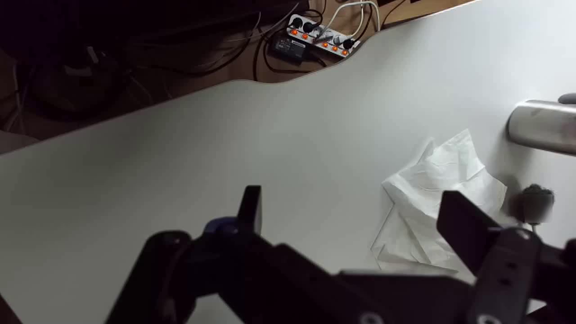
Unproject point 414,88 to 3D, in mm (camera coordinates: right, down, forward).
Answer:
(232, -140, 616)

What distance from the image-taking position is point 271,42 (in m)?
1.451

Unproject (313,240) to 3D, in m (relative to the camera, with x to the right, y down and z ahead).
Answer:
(0.046, 0.152, 0.651)

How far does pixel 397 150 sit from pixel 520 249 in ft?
1.819

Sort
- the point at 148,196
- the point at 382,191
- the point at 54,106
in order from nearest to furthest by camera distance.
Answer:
the point at 148,196 < the point at 382,191 < the point at 54,106

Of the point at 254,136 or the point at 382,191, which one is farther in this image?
the point at 382,191

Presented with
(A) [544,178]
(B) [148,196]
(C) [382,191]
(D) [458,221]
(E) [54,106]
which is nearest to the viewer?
(D) [458,221]

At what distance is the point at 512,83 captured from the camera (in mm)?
667

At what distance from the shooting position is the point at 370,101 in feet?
1.975

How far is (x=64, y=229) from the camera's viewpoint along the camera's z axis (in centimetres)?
52.7

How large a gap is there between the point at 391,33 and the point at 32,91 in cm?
138.9

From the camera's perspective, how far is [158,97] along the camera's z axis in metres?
1.404

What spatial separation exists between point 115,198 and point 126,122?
126 millimetres

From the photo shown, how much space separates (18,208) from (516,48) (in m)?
0.917

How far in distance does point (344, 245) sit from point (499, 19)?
1.723 ft

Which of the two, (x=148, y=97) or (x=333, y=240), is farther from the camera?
(x=148, y=97)

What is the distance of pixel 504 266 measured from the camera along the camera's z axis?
92mm

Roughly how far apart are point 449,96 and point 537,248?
1.960 ft

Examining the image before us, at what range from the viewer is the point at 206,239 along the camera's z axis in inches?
4.59

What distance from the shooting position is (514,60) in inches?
25.71

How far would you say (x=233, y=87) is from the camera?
538 mm

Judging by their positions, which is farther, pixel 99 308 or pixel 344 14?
pixel 344 14

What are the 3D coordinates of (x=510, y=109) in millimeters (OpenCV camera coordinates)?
(455, -112, 683)
